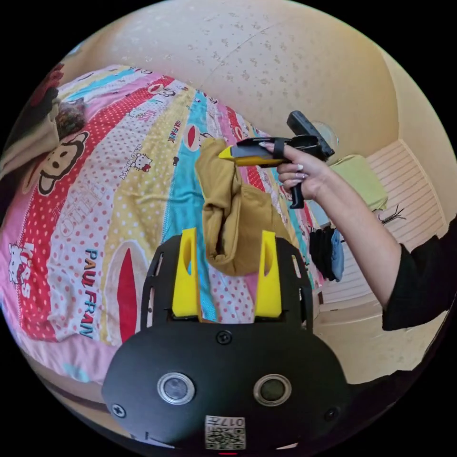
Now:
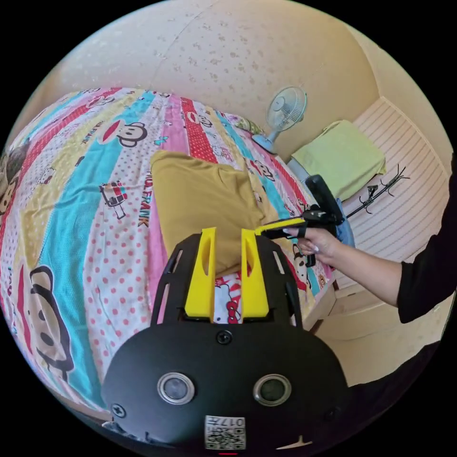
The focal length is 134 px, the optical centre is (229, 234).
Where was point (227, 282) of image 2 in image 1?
hidden
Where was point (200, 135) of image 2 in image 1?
hidden
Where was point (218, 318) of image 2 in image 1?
hidden
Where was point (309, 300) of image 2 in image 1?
hidden
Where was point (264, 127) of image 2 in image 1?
hidden
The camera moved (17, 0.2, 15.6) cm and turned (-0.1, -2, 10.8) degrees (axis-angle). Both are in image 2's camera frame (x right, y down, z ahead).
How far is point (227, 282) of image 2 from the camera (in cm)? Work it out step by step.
Match in image 1: hidden, so can't triangulate
Depth: about 21.3 cm
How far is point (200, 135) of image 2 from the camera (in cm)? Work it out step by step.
Match in image 1: hidden, so can't triangulate
Depth: about 47.2 cm
